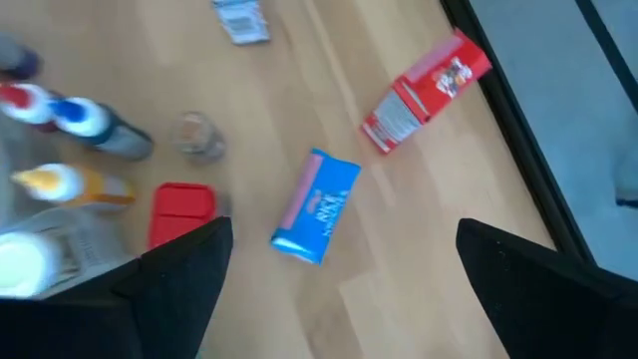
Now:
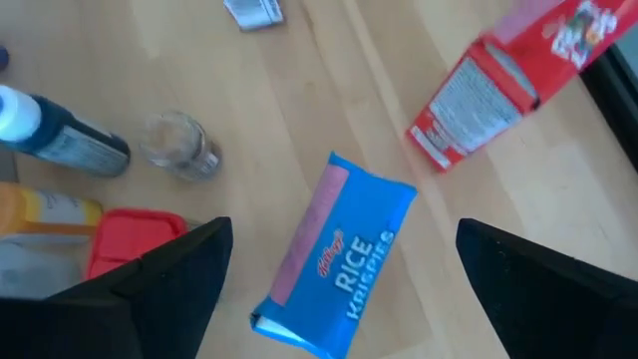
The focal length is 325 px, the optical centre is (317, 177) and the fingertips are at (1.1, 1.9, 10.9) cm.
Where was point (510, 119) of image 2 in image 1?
[417, 125]
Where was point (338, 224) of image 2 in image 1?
[317, 186]
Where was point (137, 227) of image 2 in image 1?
[182, 194]
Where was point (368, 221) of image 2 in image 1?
[334, 185]
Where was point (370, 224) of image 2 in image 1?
[335, 186]
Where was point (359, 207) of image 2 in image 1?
[329, 177]
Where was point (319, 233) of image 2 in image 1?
[308, 191]
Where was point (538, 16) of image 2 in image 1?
[430, 66]
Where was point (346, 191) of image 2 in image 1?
[321, 169]
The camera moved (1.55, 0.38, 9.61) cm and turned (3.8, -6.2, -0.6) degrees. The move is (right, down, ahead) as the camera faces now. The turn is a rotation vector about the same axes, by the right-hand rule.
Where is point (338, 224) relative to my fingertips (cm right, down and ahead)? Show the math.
Same point in image 1: (317, 186)
Lens distortion: small
Without the rotation = (317, 186) rotated by (-3.8, 6.2, 0.6) degrees = (352, 208)
Shift in y = 208 - 224 = -16 px
Pixels from centre = 208 - 177 = 31 px
Depth = (focal length * move down - pixels from centre * move ahead) / shift = (325 * 0.38 - 31 * 9.61) / (-16) = (123.5 - 297.91) / (-16) = -174.41 / (-16) = 10.9 cm
Right of the camera = (x - centre x) * depth / focal length = (338 - 317) * 10.9 / 325 = 0.7 cm
Down from the camera = (y - centre y) * depth / focal length = (224 - 177) * 10.9 / 325 = 1.6 cm
Offset = (right, down, depth) - fingertips = (0.7, 1.6, 10.9) - (1.1, 1.9, 10.9) = (-0.4, -0.3, 0.0) cm
Between the fingers? yes
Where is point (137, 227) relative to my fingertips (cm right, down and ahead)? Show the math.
Same point in image 1: (182, 194)
Lens distortion: small
Without the rotation = (182, 194) rotated by (-3.8, 6.2, 0.6) degrees = (221, 213)
Shift in x = 221 - 137 = 84 px
Pixels from centre = 221 - 317 = -96 px
Depth = (focal length * move right - pixels from centre * move ahead) / shift = (325 * 1.55 - (-96) * 9.61) / 84 = (503.75 - (-922.56)) / 84 = 1426.31 / 84 = 17.0 cm
Right of the camera = (x - centre x) * depth / focal length = (137 - 317) * 17.0 / 325 = -9.4 cm
Down from the camera = (y - centre y) * depth / focal length = (227 - 177) * 17.0 / 325 = 2.6 cm
Offset = (right, down, depth) - fingertips = (-9.4, 2.6, 17.0) - (1.1, 1.9, 10.9) = (-10.5, 0.7, 6.1) cm
Between the fingers? no
